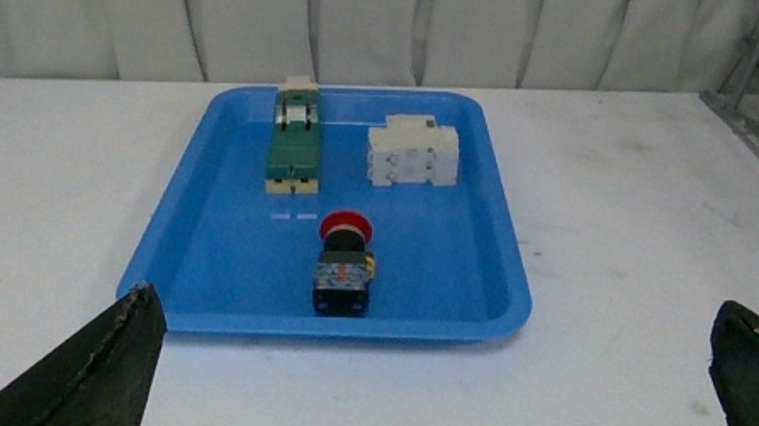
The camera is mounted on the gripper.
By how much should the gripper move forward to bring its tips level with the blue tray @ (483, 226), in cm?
34.7 cm
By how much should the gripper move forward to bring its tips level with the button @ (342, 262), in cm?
28.1 cm
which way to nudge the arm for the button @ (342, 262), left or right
left
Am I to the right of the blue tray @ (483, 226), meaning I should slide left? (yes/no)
no
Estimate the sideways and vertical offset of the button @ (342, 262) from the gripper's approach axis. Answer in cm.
2.3 cm left, 22.2 cm down
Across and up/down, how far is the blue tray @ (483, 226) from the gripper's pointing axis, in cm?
8.3 cm right, 24.2 cm down
